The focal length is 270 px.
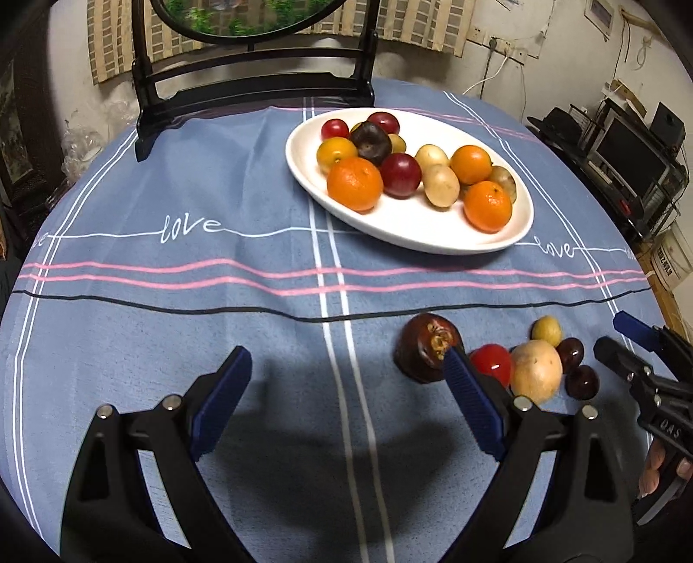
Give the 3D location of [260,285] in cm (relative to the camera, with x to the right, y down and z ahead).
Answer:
(-5.5, 0.7, 16.7)

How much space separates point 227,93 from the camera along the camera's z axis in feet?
0.98

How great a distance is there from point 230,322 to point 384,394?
0.330 ft

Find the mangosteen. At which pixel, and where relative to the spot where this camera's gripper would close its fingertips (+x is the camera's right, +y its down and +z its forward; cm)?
(427, 353), offset (4.5, 0.8, 0.5)

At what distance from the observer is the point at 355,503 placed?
100 mm

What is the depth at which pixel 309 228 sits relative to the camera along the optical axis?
19.9 cm

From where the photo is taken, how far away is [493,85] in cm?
82.4

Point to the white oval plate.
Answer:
(433, 236)

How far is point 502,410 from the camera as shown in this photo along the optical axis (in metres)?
0.07

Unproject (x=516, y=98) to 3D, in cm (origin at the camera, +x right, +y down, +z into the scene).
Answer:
(80.8, -83.3, 86.0)

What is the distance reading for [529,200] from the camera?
0.22 m

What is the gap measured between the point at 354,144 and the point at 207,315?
7.83 inches

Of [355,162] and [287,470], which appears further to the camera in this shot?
[355,162]

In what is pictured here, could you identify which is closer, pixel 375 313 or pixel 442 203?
pixel 375 313

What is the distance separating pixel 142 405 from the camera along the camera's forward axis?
0.11 meters

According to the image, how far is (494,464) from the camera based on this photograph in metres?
0.11

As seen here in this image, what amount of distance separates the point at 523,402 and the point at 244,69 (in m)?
1.13

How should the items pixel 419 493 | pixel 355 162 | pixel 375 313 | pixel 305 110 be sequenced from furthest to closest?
1. pixel 305 110
2. pixel 355 162
3. pixel 375 313
4. pixel 419 493

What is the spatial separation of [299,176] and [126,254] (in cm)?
16.4
